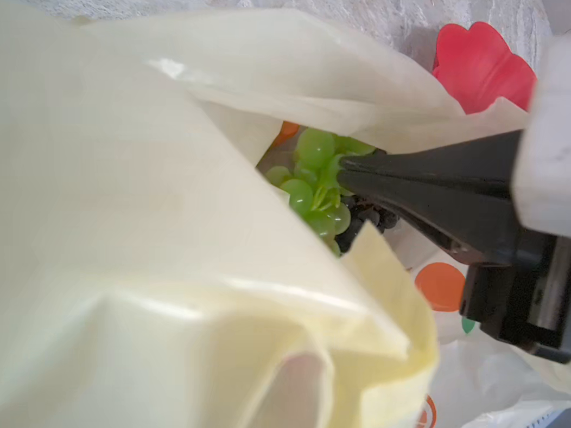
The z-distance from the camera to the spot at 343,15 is 407 millimeters.
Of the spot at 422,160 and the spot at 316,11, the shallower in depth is the spot at 422,160.
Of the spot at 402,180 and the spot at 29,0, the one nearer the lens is the spot at 402,180.
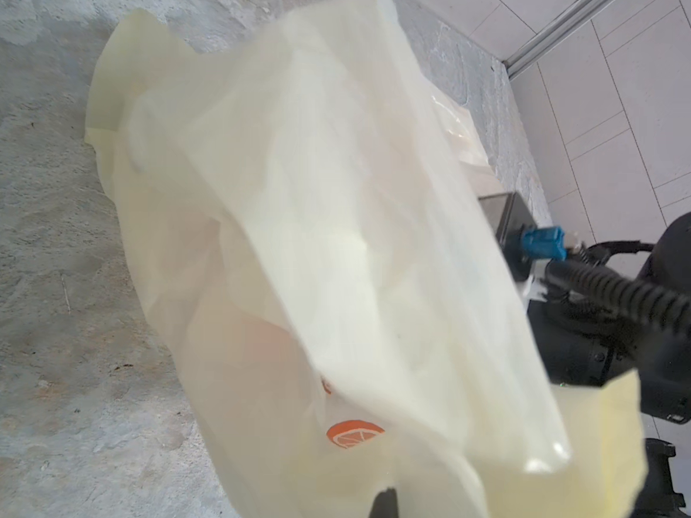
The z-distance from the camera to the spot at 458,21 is 779 millimeters.
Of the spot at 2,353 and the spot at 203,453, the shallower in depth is the spot at 2,353.
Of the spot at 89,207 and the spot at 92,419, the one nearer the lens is the spot at 92,419.
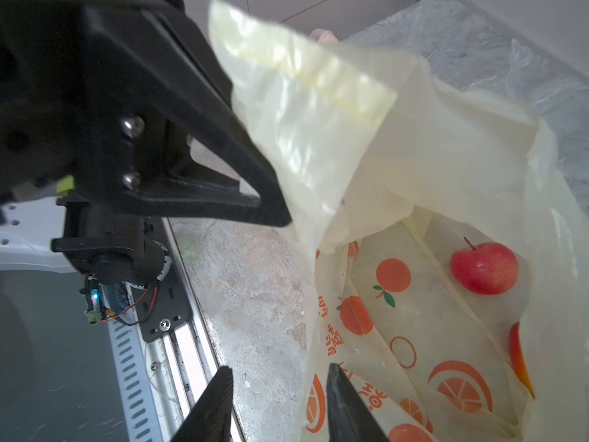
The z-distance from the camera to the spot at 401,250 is 363 millimeters.
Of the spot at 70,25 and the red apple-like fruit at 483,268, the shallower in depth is the spot at 70,25.
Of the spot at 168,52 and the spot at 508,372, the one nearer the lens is the spot at 168,52.
